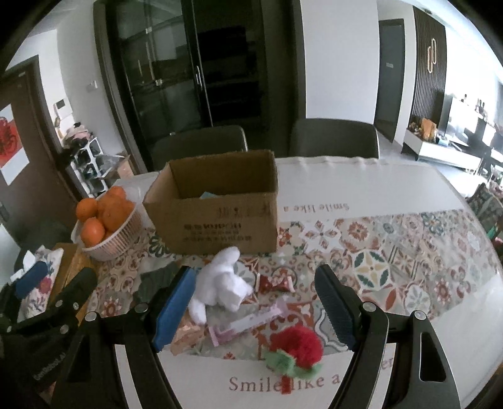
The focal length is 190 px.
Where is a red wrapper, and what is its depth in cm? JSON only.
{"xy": [275, 283], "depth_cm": 31.9}
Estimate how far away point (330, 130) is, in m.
0.636
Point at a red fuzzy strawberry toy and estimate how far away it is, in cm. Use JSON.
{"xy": [295, 349], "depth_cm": 20.4}
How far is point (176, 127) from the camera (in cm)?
143.0
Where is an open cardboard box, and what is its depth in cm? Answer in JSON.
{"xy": [217, 207], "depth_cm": 29.2}
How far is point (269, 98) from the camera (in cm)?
134.2
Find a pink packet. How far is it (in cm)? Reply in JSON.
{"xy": [248, 320], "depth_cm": 27.3}
